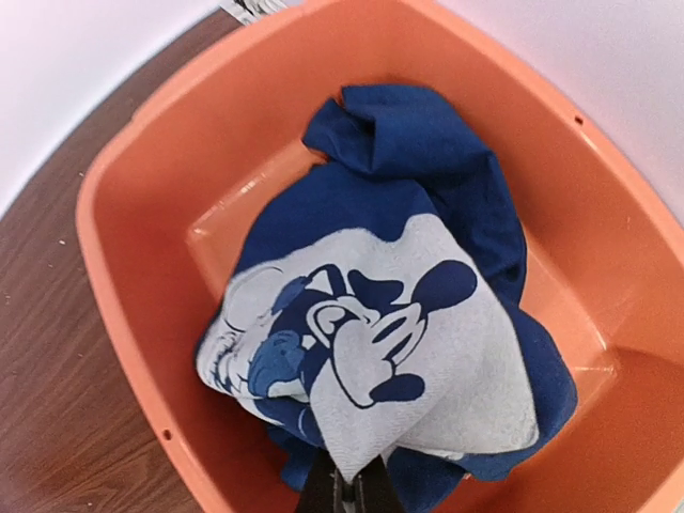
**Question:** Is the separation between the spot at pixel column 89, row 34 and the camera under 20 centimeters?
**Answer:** no

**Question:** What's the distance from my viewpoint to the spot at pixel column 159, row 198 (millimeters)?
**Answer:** 249 millimeters

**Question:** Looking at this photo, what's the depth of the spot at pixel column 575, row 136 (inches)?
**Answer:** 6.3 inches

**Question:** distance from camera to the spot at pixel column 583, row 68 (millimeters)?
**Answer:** 147 millimeters

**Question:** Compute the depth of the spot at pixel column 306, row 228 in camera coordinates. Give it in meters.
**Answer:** 0.239 meters

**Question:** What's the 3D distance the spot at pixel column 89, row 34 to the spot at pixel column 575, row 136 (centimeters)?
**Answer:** 52.8 centimeters

